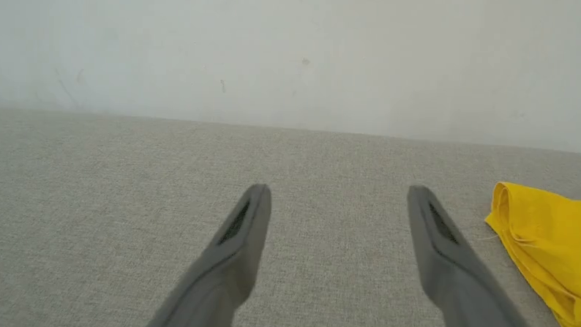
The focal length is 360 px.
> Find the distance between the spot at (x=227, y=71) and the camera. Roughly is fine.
0.53 m
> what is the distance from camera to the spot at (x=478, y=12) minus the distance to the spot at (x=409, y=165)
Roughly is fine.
0.07 m
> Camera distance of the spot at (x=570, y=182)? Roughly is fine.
0.33 m
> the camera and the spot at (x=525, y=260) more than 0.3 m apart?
No
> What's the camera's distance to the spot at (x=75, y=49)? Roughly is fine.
0.56 m
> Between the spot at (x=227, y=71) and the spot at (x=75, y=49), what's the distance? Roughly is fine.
0.23 m
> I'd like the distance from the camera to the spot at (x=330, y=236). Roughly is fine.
0.26 m
